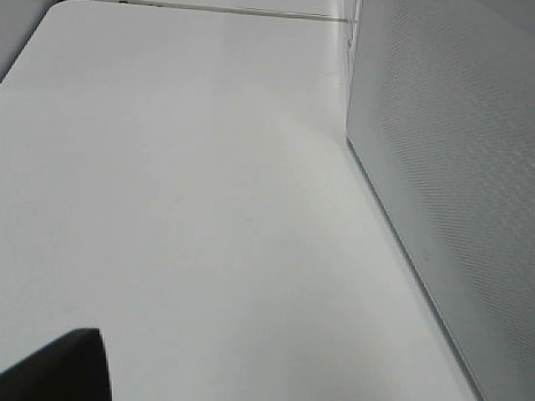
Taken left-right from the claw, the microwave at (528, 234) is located 0.100 metres to the right.
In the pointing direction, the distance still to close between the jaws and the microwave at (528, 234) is 0.173 metres.
